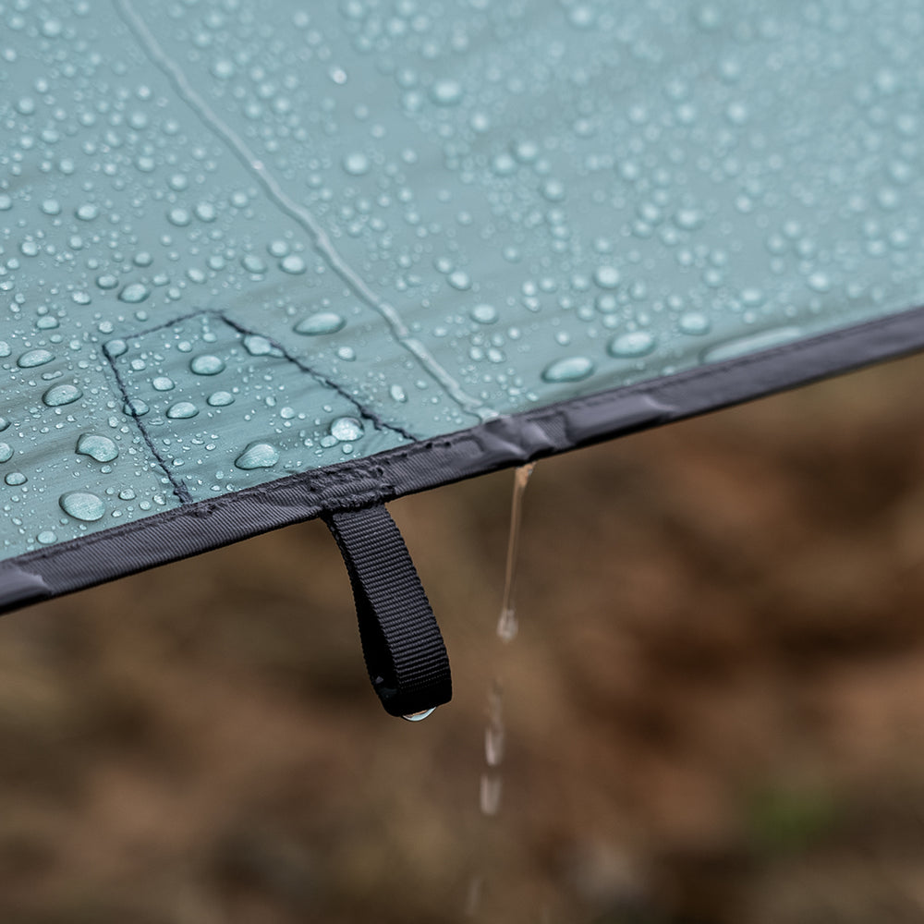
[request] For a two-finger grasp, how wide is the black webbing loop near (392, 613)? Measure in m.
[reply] Around 0.016 m.
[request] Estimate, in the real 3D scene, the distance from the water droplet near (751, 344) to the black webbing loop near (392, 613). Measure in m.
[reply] Around 0.125 m.
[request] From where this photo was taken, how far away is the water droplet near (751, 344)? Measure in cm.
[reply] Around 39.1 cm.
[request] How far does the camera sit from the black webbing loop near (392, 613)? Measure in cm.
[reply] Around 33.6 cm.
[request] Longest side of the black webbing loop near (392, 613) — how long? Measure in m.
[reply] Around 0.047 m.
